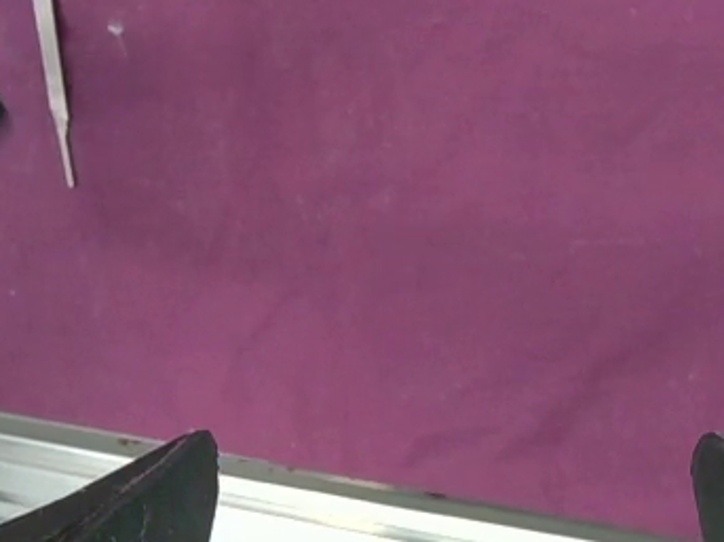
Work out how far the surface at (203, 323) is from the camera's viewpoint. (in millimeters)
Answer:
376
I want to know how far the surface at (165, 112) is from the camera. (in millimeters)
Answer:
348
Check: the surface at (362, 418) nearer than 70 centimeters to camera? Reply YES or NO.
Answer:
YES
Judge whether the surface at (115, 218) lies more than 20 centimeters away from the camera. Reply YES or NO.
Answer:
YES
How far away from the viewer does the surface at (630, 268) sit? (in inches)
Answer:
10.7
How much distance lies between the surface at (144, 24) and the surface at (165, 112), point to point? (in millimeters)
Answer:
33
